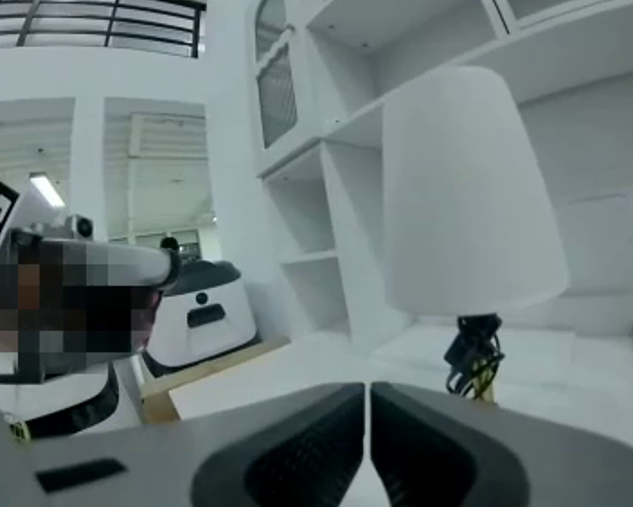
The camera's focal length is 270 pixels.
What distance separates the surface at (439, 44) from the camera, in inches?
approx. 20.8 in
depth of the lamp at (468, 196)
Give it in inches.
approx. 5.9 in
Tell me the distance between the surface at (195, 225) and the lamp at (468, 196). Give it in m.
approx. 4.877 m
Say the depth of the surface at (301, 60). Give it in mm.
approx. 574 mm
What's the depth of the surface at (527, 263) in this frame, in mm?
approx. 136 mm
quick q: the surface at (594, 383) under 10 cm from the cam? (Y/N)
N
